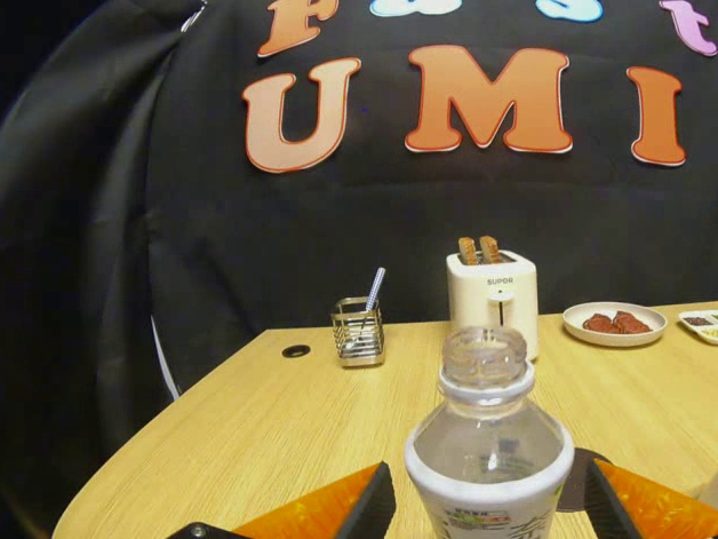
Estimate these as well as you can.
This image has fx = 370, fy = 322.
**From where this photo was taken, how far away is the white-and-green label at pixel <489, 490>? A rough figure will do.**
4 inches

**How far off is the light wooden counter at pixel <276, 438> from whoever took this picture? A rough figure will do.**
15 inches

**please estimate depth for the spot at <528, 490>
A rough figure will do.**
4 inches

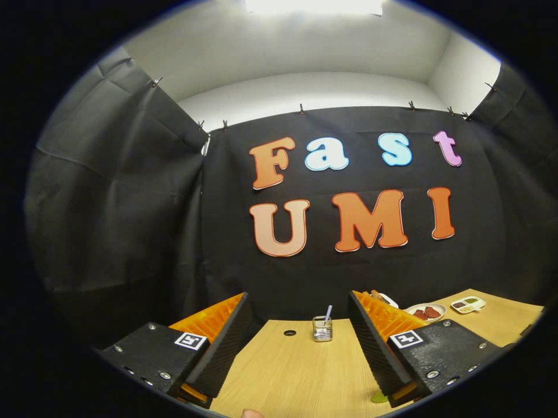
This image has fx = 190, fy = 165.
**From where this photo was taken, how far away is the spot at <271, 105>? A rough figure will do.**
61 inches

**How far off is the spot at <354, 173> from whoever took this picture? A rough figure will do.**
36 inches

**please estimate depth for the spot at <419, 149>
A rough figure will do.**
34 inches

